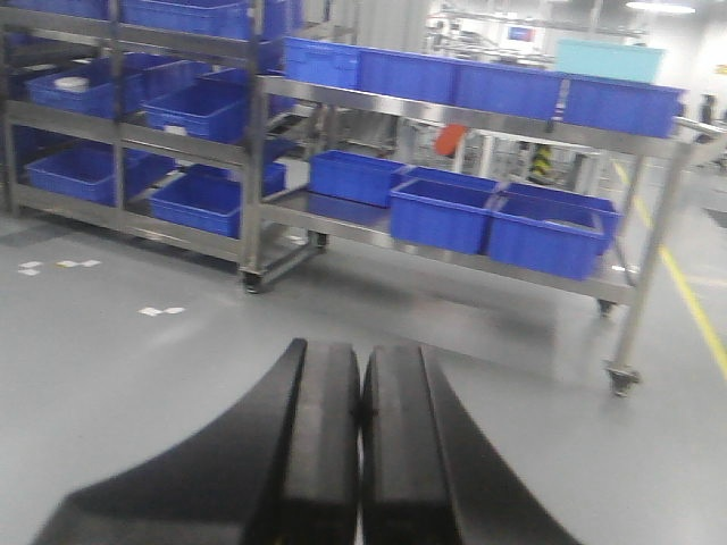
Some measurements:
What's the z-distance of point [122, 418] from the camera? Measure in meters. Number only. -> 1.58
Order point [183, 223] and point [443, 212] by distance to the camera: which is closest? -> point [443, 212]
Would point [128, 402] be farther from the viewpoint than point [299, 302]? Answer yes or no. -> no
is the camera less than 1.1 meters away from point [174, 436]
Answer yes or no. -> no
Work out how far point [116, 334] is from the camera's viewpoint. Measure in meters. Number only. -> 1.93
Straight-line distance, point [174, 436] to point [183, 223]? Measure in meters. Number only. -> 1.02
